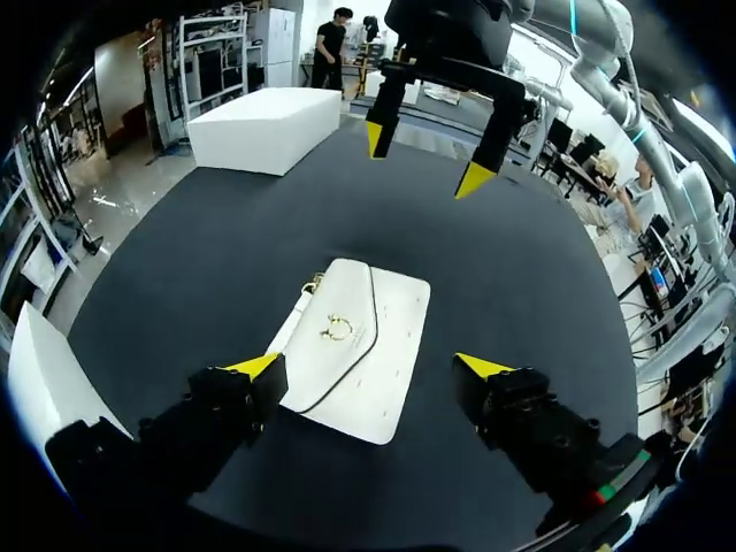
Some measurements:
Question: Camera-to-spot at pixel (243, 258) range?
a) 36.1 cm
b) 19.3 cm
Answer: a)

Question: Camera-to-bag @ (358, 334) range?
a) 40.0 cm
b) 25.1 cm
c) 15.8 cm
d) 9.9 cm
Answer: b)

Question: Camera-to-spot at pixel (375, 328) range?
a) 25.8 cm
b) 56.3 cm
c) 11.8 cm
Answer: a)

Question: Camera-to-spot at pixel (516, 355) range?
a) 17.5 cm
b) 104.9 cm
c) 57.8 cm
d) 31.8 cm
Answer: d)

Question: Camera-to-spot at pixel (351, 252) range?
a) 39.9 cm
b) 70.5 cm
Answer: a)

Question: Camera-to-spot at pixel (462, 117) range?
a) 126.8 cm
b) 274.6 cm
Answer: a)

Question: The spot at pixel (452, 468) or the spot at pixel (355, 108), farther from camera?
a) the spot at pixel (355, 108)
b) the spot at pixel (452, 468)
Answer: a)

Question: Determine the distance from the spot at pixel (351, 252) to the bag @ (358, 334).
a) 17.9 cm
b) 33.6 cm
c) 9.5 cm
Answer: a)

